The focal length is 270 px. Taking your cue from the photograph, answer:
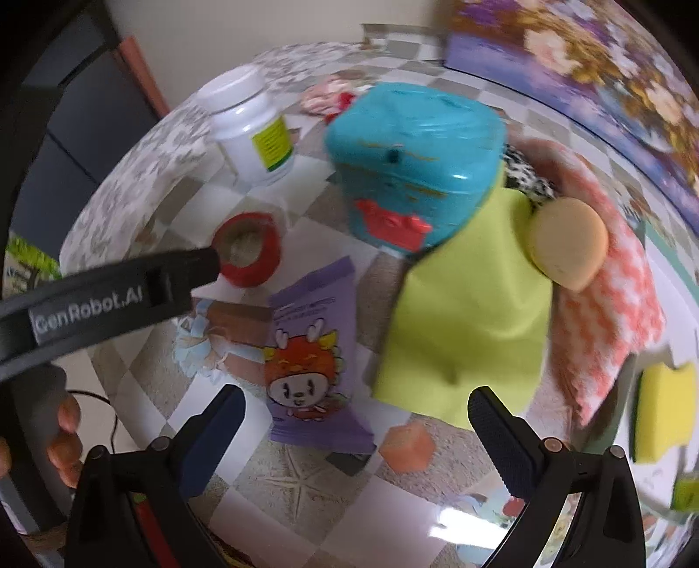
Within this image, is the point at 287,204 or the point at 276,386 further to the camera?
the point at 287,204

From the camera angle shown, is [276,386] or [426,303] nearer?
[276,386]

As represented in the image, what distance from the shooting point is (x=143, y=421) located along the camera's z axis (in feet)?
0.493

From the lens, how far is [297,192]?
0.199 meters

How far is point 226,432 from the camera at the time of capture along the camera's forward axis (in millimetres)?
84

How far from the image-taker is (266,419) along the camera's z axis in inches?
5.74

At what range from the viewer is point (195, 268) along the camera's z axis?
0.108 metres

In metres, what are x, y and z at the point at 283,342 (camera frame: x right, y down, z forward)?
(-0.036, 0.018, 0.133)

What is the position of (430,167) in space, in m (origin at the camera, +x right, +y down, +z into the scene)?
(0.029, -0.053, 0.089)

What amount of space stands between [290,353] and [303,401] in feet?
0.082

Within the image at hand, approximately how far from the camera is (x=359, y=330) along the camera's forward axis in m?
0.157

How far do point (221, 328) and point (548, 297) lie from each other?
0.212m

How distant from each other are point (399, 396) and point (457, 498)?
0.247 ft

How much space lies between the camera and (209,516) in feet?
0.406

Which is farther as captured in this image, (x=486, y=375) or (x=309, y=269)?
(x=309, y=269)

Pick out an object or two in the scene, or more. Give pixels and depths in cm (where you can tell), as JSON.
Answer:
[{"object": "round tan sponge", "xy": [565, 243], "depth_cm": 10.5}, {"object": "purple packet", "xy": [310, 362], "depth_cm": 12.2}, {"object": "red-and-white checked cloth", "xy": [612, 301]}, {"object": "lime green cloth", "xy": [467, 306], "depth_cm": 14.1}, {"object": "yellow sponge", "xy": [664, 411]}]

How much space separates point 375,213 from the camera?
5.36 inches

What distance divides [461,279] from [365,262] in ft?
0.208
